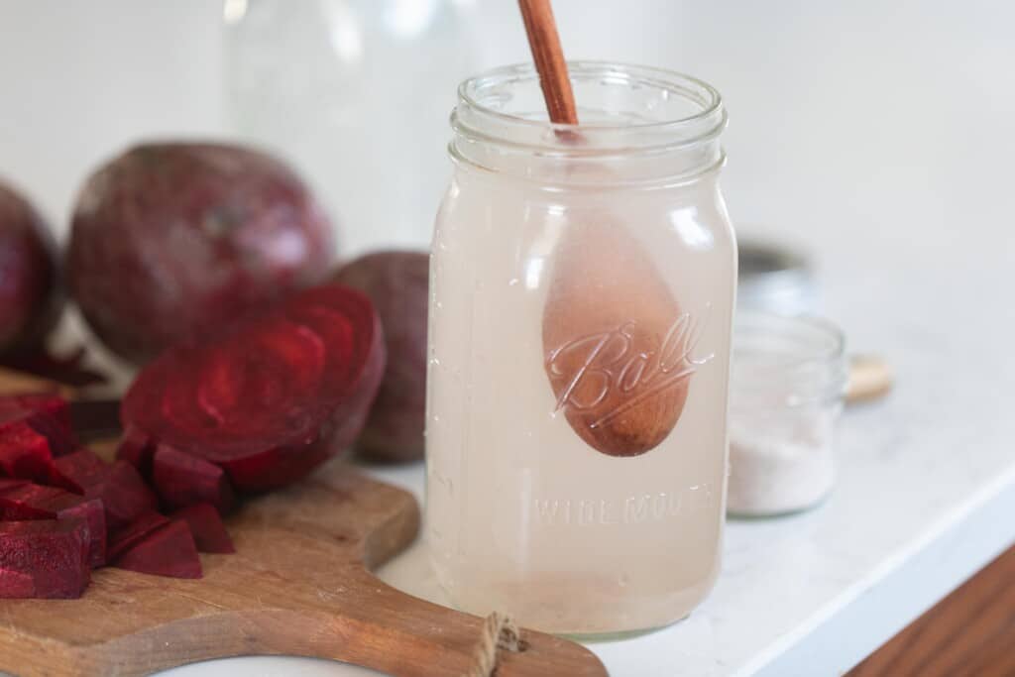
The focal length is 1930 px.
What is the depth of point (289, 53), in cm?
89.7
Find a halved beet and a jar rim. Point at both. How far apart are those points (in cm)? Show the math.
Halved beet: pixel (267, 389), depth ≈ 66.0 cm
Jar rim: pixel (600, 70), depth ≈ 60.1 cm
Offset in the image plane ≈ 15.0 cm
Depth offset = 66.0 - 60.1 = 5.9 cm
Distance = √(offset in the image plane² + depth offset²) = √(15.0² + 5.9²) = 16.1 cm
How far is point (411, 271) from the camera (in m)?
0.70
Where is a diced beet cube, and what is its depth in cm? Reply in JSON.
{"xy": [110, 487], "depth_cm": 61.4}
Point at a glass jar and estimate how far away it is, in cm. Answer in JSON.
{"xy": [581, 350], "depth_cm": 55.8}
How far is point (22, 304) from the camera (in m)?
0.78
